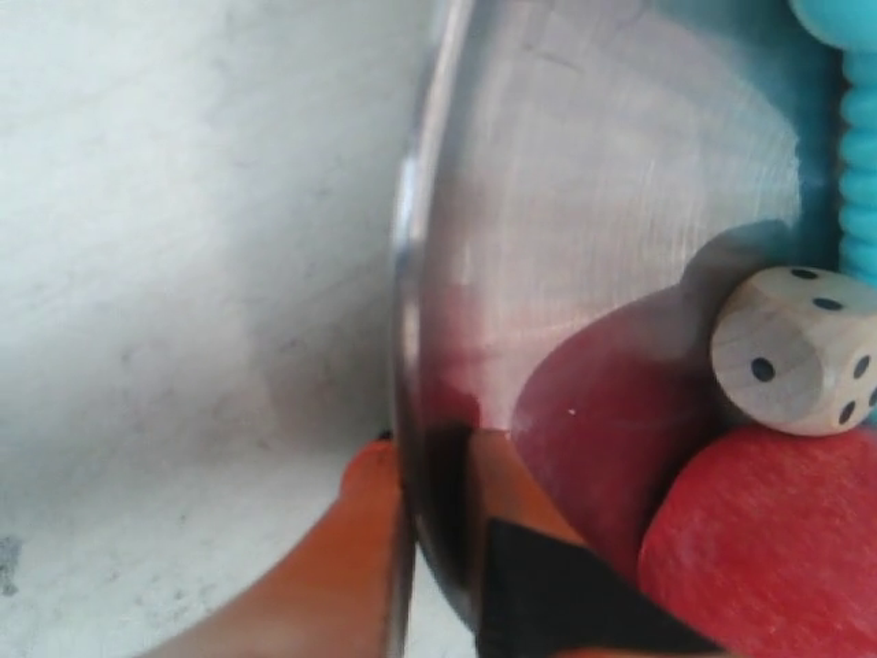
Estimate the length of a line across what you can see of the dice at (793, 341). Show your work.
Actual span ≈ 3.8 cm
Edges: (793, 266), (793, 433)
Span in pixels = 433 - 266 = 167 px
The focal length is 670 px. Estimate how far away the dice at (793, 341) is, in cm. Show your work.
Distance = focal length * actual span / span in pixels = 670 * 3.8 / 167 = 15.2 cm
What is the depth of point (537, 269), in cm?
13.1
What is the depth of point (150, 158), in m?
0.094
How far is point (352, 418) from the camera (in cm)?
12.3
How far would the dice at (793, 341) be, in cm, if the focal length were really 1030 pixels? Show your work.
Distance = focal length * actual span / span in pixels = 1030 * 3.8 / 167 = 23.4 cm
